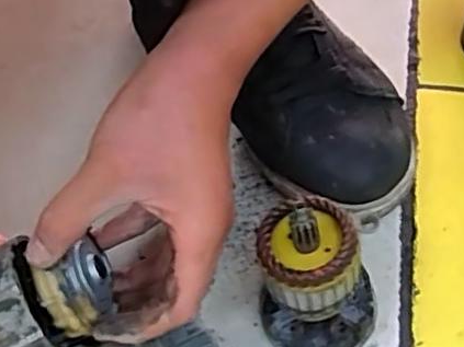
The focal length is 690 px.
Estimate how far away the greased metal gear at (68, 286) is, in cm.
36.8
